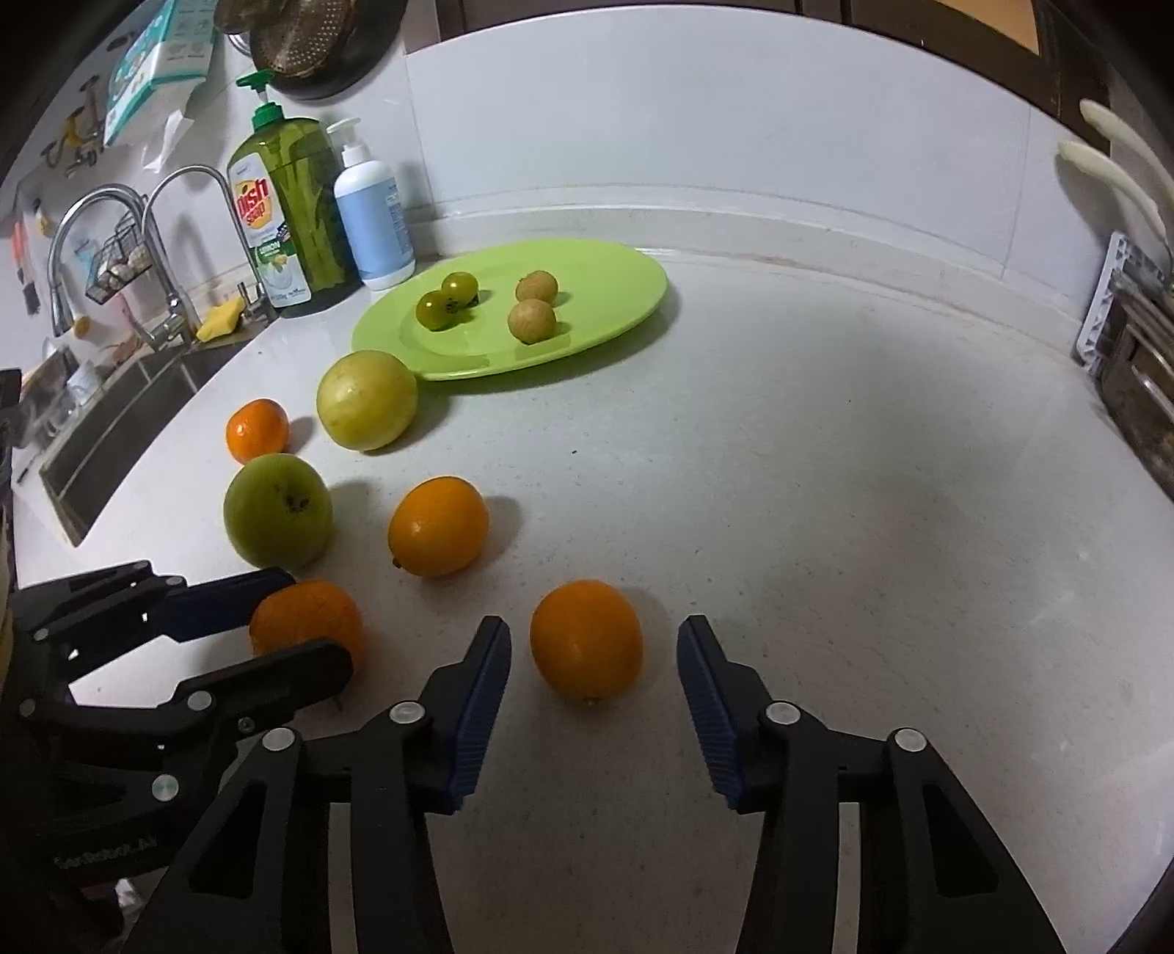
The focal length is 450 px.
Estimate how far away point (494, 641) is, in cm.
10.8
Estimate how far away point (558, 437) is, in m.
0.206
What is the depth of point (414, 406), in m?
0.205
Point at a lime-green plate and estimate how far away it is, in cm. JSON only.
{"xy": [609, 286], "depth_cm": 29.3}
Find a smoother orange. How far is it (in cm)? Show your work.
Pixel: (585, 630)
Edge pixels: (532, 651), (641, 630)
Span in pixels = √((641 - 532)² + (651 - 630)²) = 111 px
True span ≈ 3.0 cm
Distance = focal length × true span / span in pixels = 450 × 3.0 / 111 = 12.2 cm
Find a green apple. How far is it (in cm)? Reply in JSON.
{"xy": [279, 511], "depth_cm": 14.2}
